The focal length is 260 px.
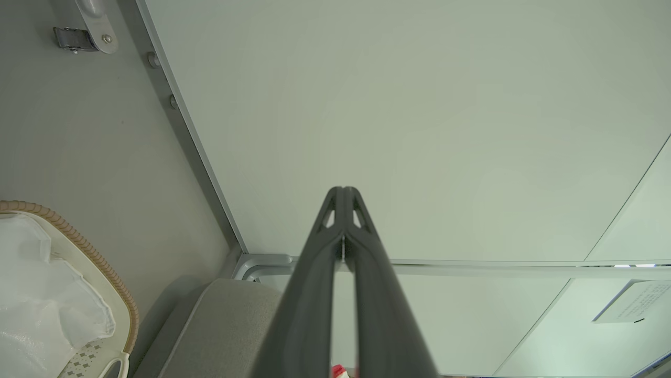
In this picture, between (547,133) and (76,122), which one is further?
(547,133)

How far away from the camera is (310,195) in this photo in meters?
0.719

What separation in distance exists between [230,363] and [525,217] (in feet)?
2.594

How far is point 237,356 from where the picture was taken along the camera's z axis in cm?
50.1

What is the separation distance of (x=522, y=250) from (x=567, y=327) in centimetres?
54.3

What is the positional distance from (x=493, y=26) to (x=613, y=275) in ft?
2.803

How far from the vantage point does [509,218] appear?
0.691m

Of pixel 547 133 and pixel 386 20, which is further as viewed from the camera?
pixel 547 133

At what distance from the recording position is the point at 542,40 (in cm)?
44.6

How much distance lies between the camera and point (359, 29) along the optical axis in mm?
473

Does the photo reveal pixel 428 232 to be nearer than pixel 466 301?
Yes

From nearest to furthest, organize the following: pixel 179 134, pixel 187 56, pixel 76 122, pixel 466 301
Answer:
pixel 76 122 → pixel 187 56 → pixel 179 134 → pixel 466 301

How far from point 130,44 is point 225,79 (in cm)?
21.8

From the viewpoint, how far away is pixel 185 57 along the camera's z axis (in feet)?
1.743

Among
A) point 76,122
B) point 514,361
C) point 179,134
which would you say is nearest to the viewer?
point 76,122

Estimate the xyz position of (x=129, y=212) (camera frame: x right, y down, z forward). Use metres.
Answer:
(-0.445, 0.071, 0.532)

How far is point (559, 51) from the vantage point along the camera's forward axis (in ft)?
1.482

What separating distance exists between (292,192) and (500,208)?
565 mm

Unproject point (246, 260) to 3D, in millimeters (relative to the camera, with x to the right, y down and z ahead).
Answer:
(-327, 292, 922)

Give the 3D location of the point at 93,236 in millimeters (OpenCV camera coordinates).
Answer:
(-454, 106, 453)

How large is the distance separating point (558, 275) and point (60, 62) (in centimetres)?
130.4

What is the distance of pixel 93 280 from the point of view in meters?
0.341

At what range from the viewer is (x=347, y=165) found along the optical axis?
65.2cm
